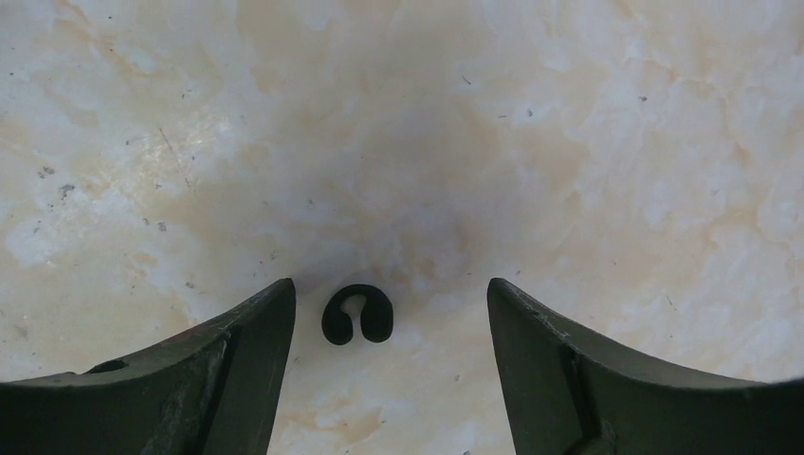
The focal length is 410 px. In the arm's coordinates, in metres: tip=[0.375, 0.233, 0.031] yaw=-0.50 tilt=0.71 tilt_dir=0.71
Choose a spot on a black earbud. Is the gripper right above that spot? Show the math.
Black earbud: at (377, 308)
Spot straight below the gripper: (382, 276)
Error right in the image: about -0.003 m
Error up in the image: about -0.012 m
Image right, in the arm's axes = (cos(yaw), sin(yaw)) = (cos(-0.50), sin(-0.50)) = (0.878, -0.479)
Image up, in the arm's axes = (-sin(yaw), cos(yaw)) = (0.479, 0.878)
Move = error right * image right + error up * image up = -0.003 * (0.878, -0.479) + (-0.012) * (0.479, 0.878) = (-0.008, -0.009) m
Goal = tip + move = (0.375, 0.233) + (-0.008, -0.009) = (0.367, 0.224) m
Length of the move = sqrt((-0.008)^2 + (-0.009)^2) = 0.012 m
Lined up (within 0.02 m)? 0.012 < 0.02, so yes
